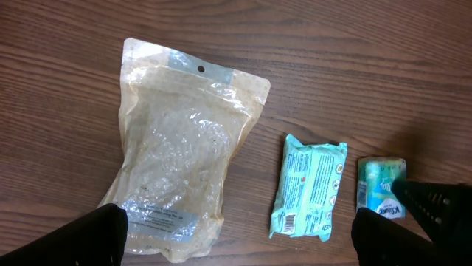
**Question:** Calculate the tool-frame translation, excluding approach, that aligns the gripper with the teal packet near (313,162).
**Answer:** Move the gripper 3.5 inches to the right and 3.1 inches down.

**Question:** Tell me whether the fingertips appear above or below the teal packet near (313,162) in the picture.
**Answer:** In the picture, the fingertips are below the teal packet near (313,162).

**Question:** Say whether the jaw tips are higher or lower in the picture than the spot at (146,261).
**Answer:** In the picture, the jaw tips appear higher than the spot at (146,261).

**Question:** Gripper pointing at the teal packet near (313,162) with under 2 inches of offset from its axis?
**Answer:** No

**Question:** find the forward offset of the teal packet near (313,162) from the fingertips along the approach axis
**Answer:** Looks like 6.4 inches.

